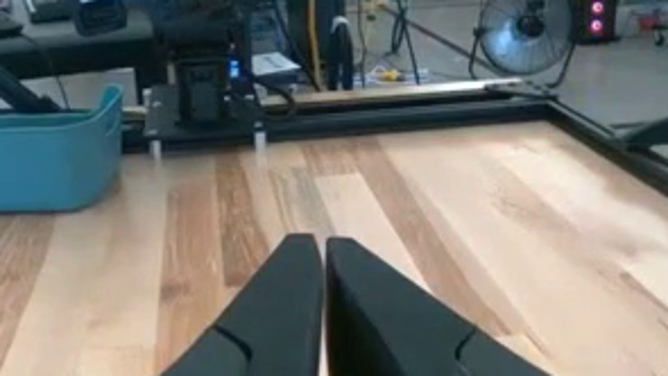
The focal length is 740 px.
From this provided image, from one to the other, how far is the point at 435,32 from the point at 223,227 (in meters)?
3.546

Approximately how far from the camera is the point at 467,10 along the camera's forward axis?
4.337m

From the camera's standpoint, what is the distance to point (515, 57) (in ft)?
11.996

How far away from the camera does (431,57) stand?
3742mm

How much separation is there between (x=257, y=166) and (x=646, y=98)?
10.279ft

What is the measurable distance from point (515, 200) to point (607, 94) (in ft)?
10.352

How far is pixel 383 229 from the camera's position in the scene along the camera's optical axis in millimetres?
575

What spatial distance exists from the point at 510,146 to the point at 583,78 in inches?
129.08

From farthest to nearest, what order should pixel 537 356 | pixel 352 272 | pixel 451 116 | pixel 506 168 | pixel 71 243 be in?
pixel 451 116
pixel 506 168
pixel 71 243
pixel 537 356
pixel 352 272

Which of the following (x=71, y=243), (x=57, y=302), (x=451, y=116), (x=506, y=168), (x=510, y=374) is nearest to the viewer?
(x=510, y=374)

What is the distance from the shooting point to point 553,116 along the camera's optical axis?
80.3 centimetres

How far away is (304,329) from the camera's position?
77 millimetres

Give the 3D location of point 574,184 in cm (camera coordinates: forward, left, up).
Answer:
(65.2, -20.0, 0.4)

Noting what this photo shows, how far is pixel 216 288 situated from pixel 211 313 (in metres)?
0.032

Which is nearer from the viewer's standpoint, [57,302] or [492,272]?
[57,302]

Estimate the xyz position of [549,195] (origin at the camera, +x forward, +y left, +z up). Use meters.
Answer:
(0.632, -0.174, -0.005)

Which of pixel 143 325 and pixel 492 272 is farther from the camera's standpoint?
pixel 492 272

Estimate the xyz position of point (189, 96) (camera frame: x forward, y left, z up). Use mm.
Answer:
(751, 149, 94)

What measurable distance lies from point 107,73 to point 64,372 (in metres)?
0.750

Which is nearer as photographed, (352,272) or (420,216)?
(352,272)

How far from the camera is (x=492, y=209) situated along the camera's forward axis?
1.998 feet

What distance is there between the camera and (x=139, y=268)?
0.518 metres

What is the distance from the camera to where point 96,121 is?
0.600m
